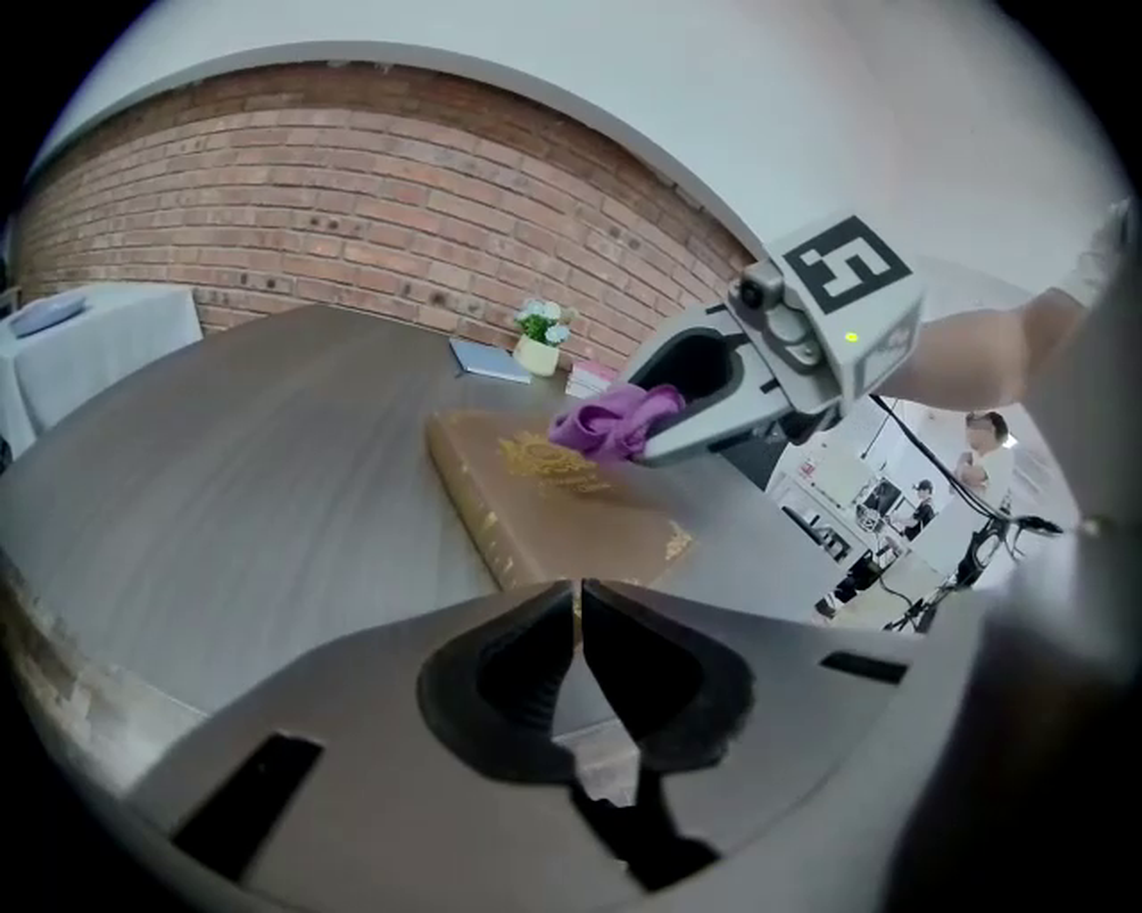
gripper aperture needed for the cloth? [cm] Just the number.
4.6

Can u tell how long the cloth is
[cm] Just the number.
8.0

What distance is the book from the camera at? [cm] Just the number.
18.9

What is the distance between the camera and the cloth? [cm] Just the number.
15.8

